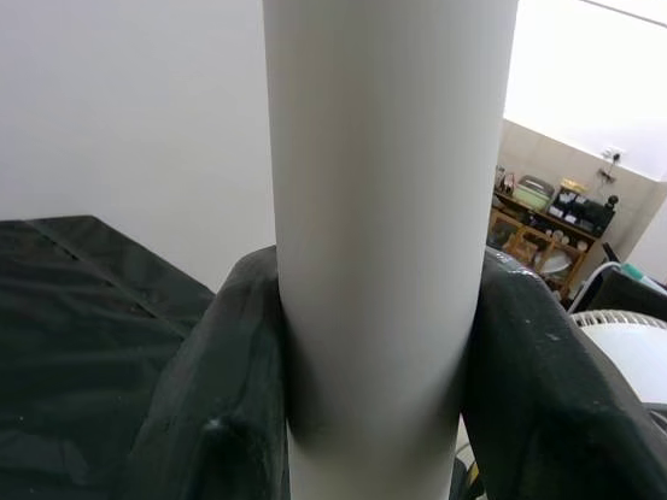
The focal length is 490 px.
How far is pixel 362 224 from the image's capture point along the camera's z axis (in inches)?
2.41

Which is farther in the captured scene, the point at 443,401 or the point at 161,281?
the point at 161,281

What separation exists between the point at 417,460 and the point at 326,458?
0.014 metres

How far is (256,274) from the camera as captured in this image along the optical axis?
7.7 centimetres

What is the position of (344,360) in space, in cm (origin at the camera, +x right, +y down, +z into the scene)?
(0.2, 1.6, 6.9)

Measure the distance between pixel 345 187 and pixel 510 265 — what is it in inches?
1.27

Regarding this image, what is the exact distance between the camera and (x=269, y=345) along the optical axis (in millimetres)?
65

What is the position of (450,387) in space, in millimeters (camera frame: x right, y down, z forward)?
(18, 21, 73)

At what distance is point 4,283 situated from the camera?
49.6 cm

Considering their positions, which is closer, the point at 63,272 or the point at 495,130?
the point at 495,130

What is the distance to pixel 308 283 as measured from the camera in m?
0.067

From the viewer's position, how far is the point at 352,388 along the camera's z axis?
7.0cm

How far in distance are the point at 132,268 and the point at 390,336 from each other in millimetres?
641

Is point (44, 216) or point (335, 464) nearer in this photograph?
point (335, 464)

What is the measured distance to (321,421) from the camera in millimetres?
75

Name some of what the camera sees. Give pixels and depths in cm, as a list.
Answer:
- table leg [384,218]: 6.1 cm

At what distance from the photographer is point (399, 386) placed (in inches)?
2.74

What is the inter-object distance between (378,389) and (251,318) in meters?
0.021
